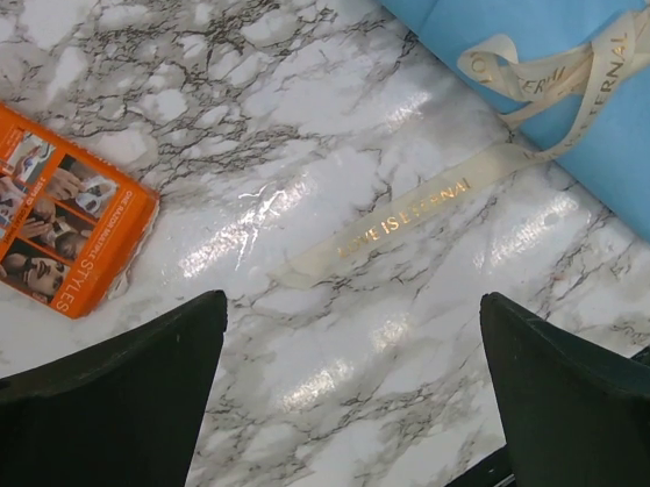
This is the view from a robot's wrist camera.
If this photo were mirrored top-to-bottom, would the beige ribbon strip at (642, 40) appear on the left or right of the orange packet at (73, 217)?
Right.
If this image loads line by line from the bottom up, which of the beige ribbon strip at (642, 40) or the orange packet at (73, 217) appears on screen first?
The orange packet.
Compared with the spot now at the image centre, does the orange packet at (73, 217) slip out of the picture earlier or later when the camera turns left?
Later.
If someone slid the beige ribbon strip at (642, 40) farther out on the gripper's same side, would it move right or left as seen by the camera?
Right.
